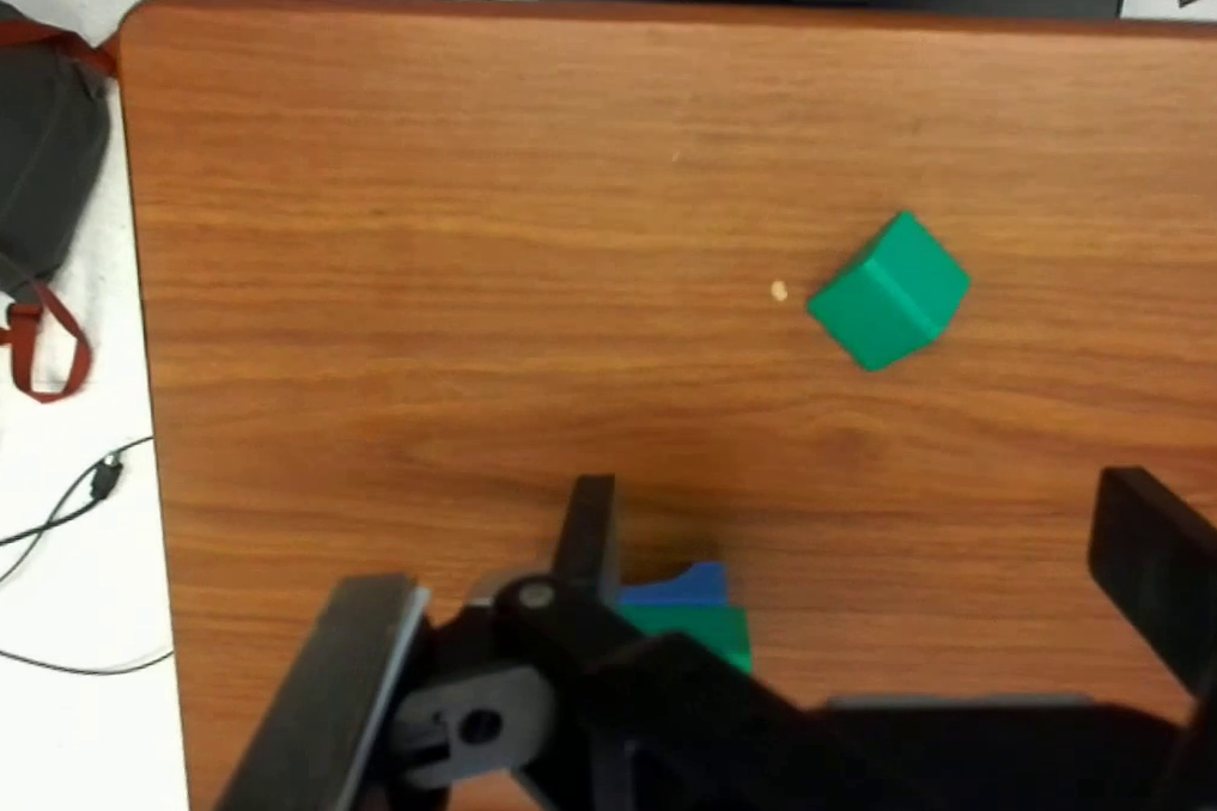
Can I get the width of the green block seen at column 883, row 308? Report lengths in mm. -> 39
